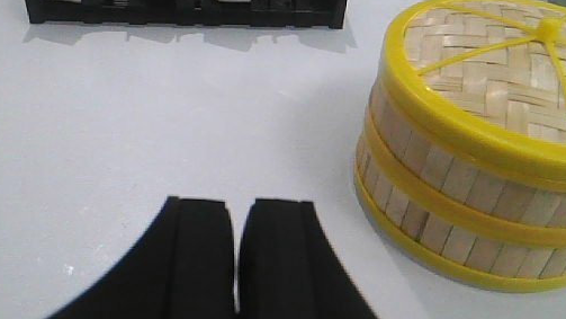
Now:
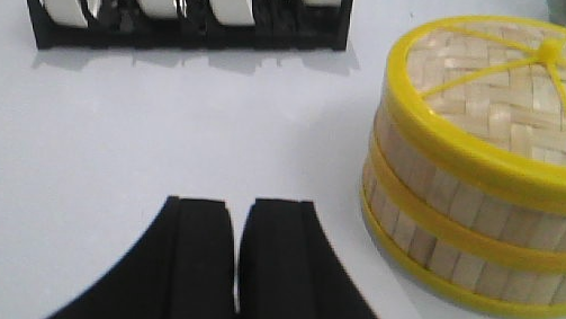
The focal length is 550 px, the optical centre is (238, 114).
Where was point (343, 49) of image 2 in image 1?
[340, 26]
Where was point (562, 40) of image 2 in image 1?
[560, 19]
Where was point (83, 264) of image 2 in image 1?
[77, 237]
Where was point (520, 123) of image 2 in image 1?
[517, 100]
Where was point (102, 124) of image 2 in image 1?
[97, 99]
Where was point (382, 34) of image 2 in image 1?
[379, 13]
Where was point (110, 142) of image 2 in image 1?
[104, 117]
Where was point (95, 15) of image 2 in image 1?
out of view
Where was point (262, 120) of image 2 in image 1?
[258, 97]
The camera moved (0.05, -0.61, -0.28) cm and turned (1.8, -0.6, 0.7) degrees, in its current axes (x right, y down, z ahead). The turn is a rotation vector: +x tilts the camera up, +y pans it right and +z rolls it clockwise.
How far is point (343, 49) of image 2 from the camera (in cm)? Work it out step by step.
In image 1: (340, 26)
Lens distortion: small
Corrected for the turn = (340, 26) rotated by (-1.8, 0.6, -0.7) degrees = (345, 42)
Parallax in y = 42 − 49 = -7 px, too small to triangulate
Estimated depth ≈ 72.5 cm
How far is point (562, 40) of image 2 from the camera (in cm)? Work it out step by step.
In image 1: (560, 19)
Lens distortion: small
Corrected for the turn = (560, 19) rotated by (-1.8, 0.6, -0.7) degrees = (565, 32)
Parallax in y = 32 − 40 = -8 px, too small to triangulate
Estimated depth ≈ 46.7 cm
